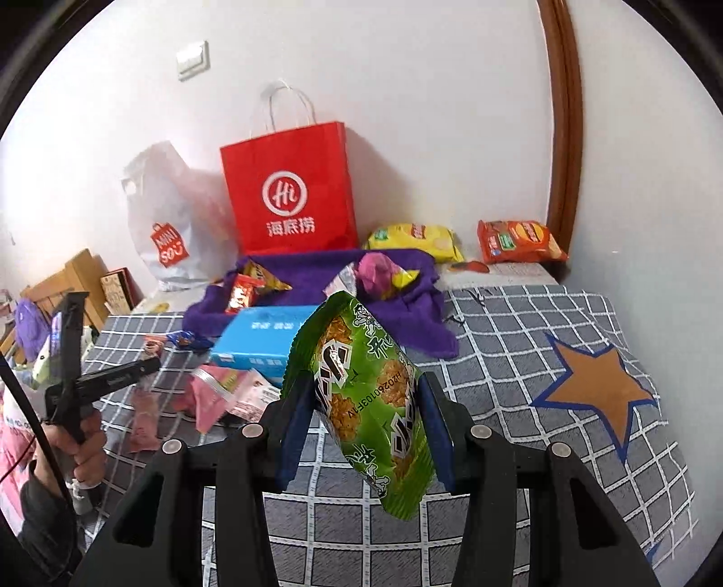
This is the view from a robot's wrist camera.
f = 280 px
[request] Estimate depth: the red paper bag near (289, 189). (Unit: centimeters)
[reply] around 44.7 centimeters
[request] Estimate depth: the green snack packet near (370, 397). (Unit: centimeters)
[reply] around 9.5 centimeters
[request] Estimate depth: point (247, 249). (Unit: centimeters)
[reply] around 51.8 centimeters
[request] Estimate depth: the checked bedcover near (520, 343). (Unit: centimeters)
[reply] around 30.6 centimeters
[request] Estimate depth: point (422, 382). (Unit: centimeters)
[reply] around 10.6 centimeters
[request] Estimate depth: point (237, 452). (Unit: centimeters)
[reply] around 6.4 centimeters
